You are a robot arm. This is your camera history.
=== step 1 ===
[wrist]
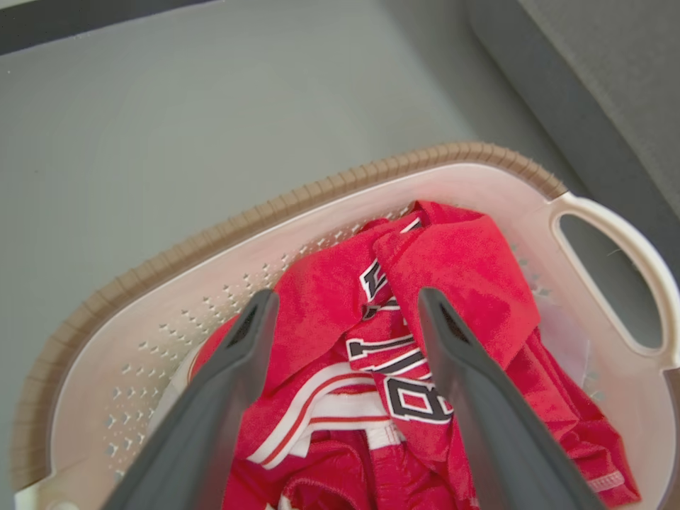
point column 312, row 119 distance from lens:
14.4 inches
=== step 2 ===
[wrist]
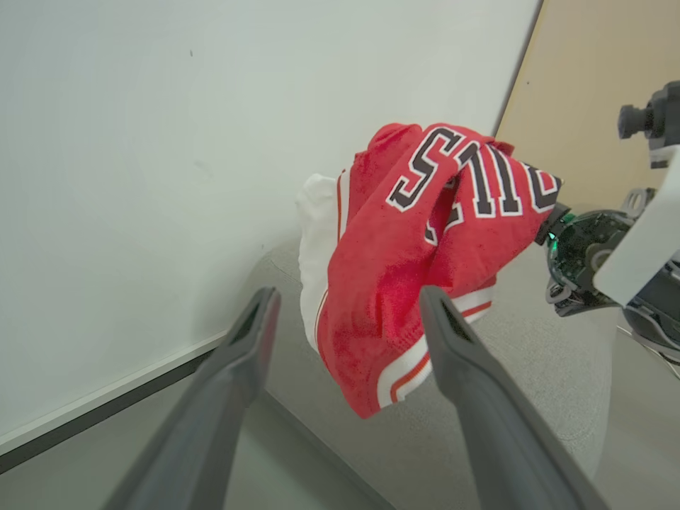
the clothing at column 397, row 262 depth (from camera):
6.6 inches
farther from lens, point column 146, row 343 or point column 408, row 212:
Point column 146, row 343
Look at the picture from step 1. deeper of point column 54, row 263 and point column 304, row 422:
Point column 54, row 263
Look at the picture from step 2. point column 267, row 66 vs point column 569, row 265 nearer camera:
Point column 569, row 265
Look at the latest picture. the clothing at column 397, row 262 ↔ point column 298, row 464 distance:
23.0 inches
